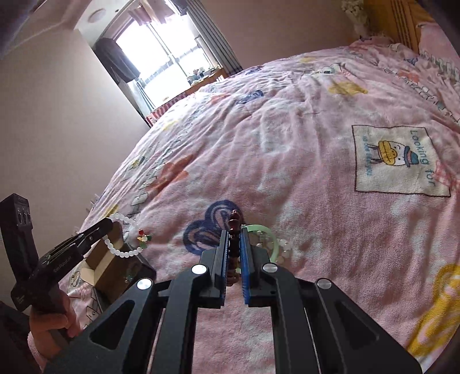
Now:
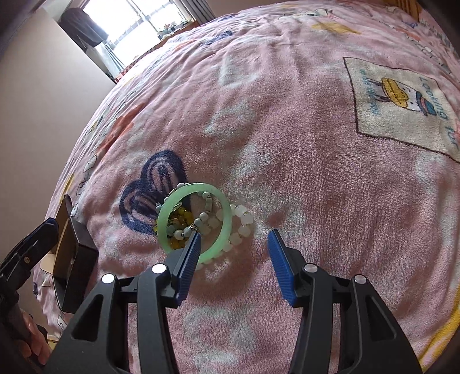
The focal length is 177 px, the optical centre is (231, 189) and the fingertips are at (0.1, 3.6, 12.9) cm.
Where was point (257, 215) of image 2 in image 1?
[293, 244]
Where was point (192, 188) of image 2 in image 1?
[250, 228]
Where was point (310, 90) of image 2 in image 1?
[327, 162]
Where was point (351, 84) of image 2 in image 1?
[355, 152]
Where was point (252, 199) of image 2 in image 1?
[290, 235]
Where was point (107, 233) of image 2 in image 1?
[169, 258]
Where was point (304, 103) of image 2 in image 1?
[323, 172]
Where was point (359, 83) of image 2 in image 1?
[361, 151]
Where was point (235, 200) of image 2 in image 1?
[279, 236]
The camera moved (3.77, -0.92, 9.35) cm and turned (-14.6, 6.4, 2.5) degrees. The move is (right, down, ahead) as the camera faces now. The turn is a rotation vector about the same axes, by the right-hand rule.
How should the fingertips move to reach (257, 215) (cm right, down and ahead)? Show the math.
Same point in image 1: (293, 244)
Lens distortion: too large to triangulate
Depth by eye ≈ 13.8 cm
Right of the camera = (x - centre x) × depth / focal length = (257 - 231) × 13.8 / 177 = 2.0 cm
Down from the camera = (y - centre y) × depth / focal length = (215 - 189) × 13.8 / 177 = 2.0 cm
Offset = (right, down, depth) - fingertips = (2.0, 2.0, 13.8) - (0.1, 3.6, 12.9) = (1.9, -1.6, 0.9) cm
Between the fingers? maybe
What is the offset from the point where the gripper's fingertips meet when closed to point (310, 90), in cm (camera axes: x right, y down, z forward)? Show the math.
Same point in image 1: (327, 162)
Lens distortion: too large to triangulate
Depth by eye ≈ 15.4 cm
Right of the camera ≈ 8.4 cm
Down from the camera ≈ -10.6 cm
Offset = (right, down, depth) - fingertips = (8.4, -10.6, 15.4) - (0.1, 3.6, 12.9) = (8.3, -14.2, 2.5) cm
Between the fingers? no
